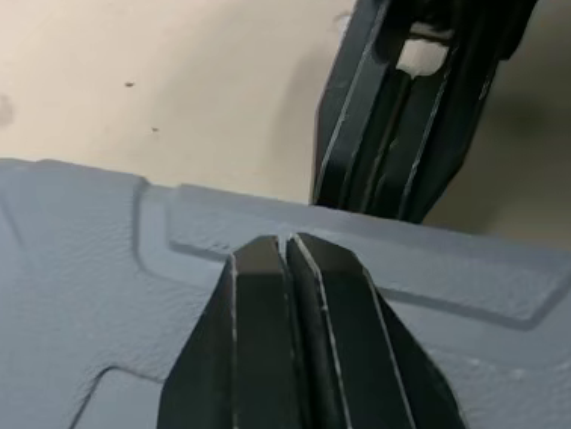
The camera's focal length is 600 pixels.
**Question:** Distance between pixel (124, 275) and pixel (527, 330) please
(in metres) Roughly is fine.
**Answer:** Approx. 0.07 metres.

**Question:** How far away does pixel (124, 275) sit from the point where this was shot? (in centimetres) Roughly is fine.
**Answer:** Approx. 11 centimetres.

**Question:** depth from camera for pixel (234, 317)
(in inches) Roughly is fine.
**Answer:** Approx. 3 inches.

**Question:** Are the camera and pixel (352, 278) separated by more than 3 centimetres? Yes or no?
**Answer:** Yes.

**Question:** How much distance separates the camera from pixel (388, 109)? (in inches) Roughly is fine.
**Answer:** Approx. 5 inches.

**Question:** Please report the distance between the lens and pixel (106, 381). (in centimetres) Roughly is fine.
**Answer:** Approx. 9 centimetres.

